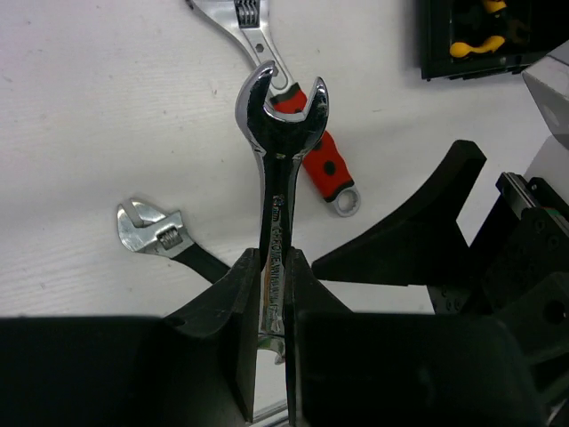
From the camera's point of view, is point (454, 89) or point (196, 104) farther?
point (454, 89)

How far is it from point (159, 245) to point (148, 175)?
56 millimetres

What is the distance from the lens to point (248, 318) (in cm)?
9.2

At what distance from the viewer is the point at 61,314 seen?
26.7 cm

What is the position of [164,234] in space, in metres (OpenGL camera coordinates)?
(-0.097, -0.013, -0.277)

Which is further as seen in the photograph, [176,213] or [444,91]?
[444,91]

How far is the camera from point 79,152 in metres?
0.254

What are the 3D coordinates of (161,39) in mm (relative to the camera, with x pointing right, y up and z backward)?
(-95, 136, -261)

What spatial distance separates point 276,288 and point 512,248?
0.106 meters

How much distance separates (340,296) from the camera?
0.364 m

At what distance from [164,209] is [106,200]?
0.044m

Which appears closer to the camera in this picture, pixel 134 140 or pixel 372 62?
pixel 134 140

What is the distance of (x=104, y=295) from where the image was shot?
0.277m

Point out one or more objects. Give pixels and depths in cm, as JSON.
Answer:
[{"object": "yellow pliers", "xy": [459, 50], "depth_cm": 30.3}, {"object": "silver wrench", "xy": [276, 178], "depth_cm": 12.0}, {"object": "black-handled adjustable wrench", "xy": [156, 233], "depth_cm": 27.4}, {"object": "red-handled adjustable wrench", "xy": [322, 165], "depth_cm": 31.4}]

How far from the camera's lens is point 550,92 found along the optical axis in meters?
0.132

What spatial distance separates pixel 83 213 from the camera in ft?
0.857

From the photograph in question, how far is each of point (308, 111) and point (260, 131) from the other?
1.6cm

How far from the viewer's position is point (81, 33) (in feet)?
0.793
